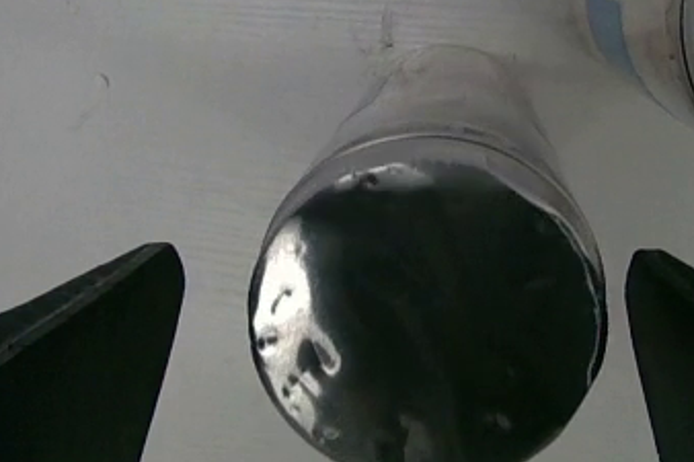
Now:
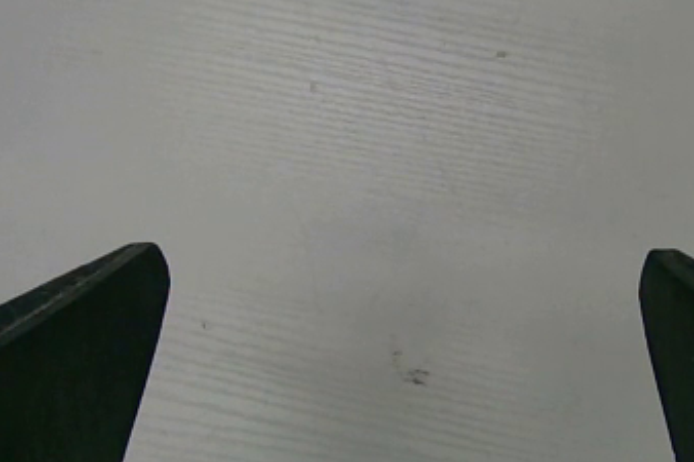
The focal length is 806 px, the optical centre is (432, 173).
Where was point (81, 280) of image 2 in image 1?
on the gripper
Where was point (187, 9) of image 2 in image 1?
hidden
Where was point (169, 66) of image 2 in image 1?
out of view
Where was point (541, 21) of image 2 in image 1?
hidden
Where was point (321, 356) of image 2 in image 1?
out of view
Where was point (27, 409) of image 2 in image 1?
on the gripper
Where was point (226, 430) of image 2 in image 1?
out of view
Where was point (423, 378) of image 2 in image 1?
out of view
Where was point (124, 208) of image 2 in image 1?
out of view
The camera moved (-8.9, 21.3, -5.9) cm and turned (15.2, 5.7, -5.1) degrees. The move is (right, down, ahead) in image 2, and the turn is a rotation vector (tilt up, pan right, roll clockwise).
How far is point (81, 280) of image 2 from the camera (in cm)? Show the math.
Match in image 1: it moves with the camera, so can't triangulate
Depth ≈ 12.2 cm
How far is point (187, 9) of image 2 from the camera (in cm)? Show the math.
Match in image 1: hidden, so can't triangulate
Depth ≈ 30.5 cm
